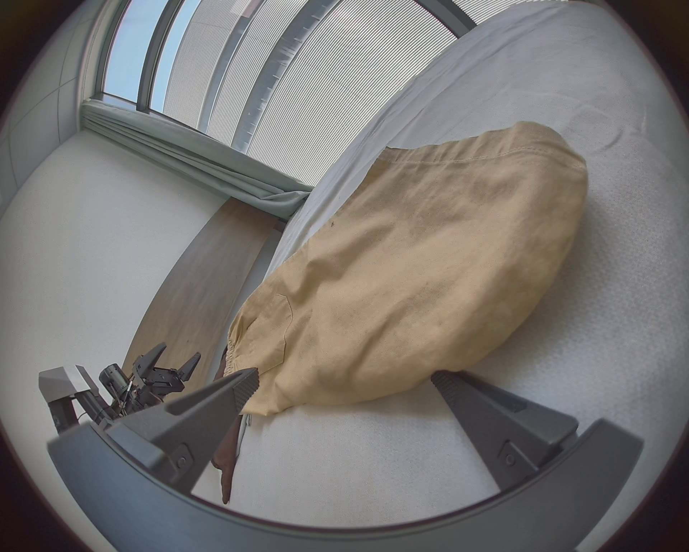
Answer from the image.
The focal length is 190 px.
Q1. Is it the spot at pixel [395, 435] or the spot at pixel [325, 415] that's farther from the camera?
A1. spot at pixel [325, 415]

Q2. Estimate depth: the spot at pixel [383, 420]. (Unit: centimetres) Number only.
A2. 8.7

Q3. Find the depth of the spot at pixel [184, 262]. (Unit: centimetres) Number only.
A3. 80.4

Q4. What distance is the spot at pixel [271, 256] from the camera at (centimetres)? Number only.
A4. 114.3

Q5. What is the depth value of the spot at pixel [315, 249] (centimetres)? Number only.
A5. 23.9

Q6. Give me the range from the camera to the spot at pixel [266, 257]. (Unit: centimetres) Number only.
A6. 111.7

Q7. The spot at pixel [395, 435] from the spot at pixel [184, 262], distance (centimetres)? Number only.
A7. 115.0

